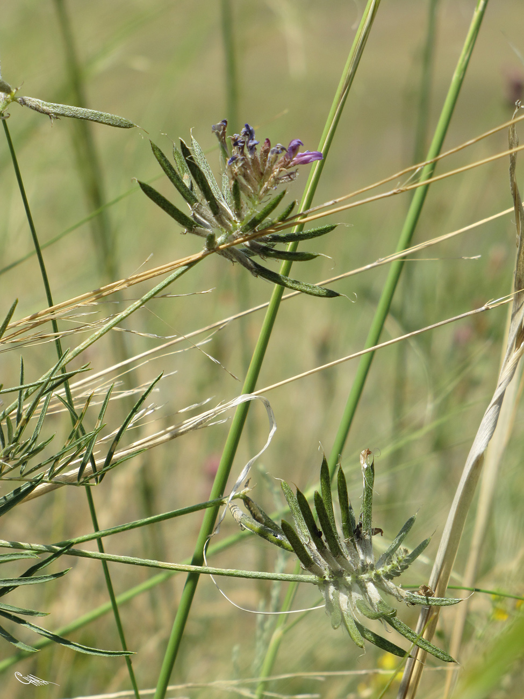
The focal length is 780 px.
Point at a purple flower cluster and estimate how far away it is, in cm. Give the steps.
Pixel: (259, 162)
Endpoints: (223, 154), (321, 159)
Apparent span = √((321 − 223)² + (159 − 154)²) = 98 px
Actual span ≈ 1.7 cm
Depth = focal length × actual span / apparent span = 780 × 1.7 / 98 = 13.5 cm
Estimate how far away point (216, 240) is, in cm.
13.9
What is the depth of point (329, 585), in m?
0.14
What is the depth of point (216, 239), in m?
0.14
